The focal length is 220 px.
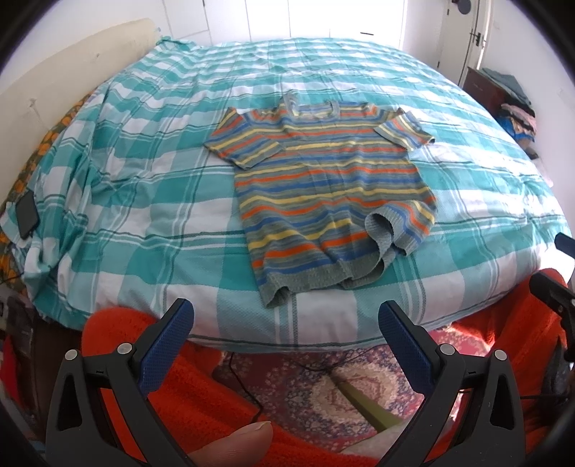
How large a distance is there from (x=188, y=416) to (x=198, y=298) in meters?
0.15

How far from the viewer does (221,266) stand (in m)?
0.30

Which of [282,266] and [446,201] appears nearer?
[282,266]

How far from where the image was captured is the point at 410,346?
0.07m

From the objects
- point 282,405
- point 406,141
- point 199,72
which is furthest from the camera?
point 199,72

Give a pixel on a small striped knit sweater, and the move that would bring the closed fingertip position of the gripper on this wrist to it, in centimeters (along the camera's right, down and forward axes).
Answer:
(323, 183), offset (6.7, -12.6, 23.5)

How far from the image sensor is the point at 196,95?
0.61 meters

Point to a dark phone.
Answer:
(27, 216)

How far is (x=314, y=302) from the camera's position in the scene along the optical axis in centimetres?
26.1

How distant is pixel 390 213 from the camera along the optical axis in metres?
0.28

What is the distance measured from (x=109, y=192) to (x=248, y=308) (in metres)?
0.45

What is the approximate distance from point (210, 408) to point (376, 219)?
12.85 inches

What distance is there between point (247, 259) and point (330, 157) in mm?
260

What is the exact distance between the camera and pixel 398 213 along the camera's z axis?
0.28 m

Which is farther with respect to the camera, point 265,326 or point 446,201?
point 446,201

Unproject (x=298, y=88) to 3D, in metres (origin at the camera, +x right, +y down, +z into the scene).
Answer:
(0.042, -0.476, 0.593)

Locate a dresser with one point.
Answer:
(483, 91)

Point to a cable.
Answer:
[321,369]

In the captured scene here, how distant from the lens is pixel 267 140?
453 mm

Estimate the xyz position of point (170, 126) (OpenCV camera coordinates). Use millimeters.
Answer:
(-326, -315, 514)

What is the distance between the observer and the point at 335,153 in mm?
416
